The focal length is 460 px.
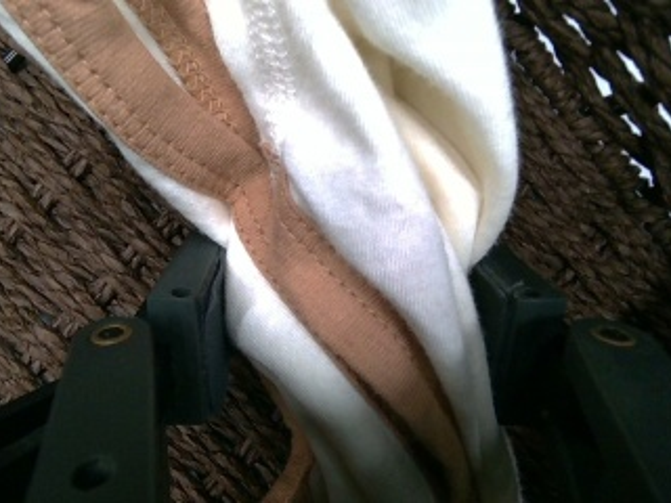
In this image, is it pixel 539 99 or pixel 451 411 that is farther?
pixel 539 99

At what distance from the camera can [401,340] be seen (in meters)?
0.081

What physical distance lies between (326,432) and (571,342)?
43 mm

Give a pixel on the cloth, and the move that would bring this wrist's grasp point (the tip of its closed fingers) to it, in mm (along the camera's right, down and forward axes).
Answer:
(365, 210), offset (2, -13, -39)

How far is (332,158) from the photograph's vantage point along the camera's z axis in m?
0.073

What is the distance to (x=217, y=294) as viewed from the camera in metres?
0.078

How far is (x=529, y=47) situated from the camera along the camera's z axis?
0.357 ft

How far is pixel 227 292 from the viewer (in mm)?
82

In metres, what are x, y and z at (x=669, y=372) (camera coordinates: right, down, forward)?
(0.045, 0.016, 0.065)

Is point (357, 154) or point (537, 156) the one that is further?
point (537, 156)

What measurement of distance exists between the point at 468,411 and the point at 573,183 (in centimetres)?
6.6

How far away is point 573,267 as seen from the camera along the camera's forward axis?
11.5 cm

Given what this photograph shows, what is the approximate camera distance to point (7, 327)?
104 mm

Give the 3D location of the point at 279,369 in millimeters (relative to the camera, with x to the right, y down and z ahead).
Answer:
(-10, 21, 80)

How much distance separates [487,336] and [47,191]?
4.02 inches

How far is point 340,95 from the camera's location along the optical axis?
69 millimetres

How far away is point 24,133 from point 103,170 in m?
0.021
